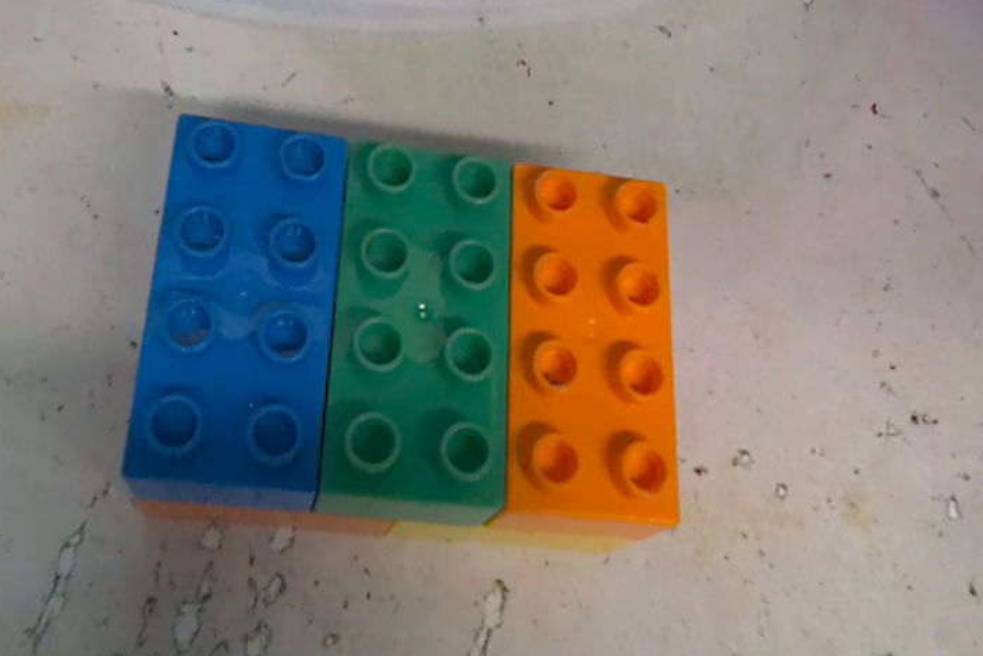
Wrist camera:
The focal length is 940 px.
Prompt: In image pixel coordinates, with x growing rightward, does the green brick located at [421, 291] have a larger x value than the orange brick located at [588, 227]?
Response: no

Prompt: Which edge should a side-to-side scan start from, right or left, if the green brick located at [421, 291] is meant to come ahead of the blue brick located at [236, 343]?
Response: right

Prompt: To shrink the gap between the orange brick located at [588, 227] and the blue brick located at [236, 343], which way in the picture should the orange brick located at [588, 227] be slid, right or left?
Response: left

